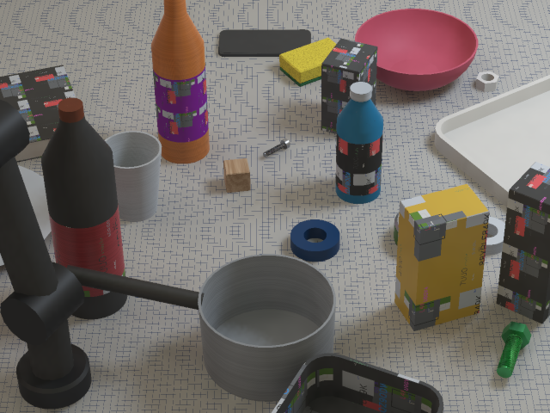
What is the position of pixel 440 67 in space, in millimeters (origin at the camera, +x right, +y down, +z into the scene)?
(268, -225, 2315)

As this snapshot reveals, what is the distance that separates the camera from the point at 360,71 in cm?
210.2

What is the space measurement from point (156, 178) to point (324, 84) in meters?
0.312

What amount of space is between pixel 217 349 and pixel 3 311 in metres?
0.260

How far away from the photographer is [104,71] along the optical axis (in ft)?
7.638

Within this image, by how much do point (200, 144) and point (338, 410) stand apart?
54.8 cm

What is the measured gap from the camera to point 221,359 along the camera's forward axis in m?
1.736

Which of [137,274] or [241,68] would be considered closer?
[137,274]

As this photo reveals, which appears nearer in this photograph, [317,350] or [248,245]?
[317,350]

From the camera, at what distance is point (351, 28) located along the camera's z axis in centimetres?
242.0

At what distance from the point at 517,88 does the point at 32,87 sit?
0.759m

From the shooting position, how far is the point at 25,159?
2.144m

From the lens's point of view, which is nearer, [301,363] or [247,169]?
[301,363]

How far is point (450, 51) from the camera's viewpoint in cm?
232.5

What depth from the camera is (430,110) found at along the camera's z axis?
2.230 metres

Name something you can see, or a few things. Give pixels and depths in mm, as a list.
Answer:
- bottle (83, 205): 1752 mm
- sponge (306, 61): 2290 mm

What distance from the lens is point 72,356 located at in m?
1.753

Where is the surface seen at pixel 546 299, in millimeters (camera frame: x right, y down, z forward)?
(348, 119, 1830)
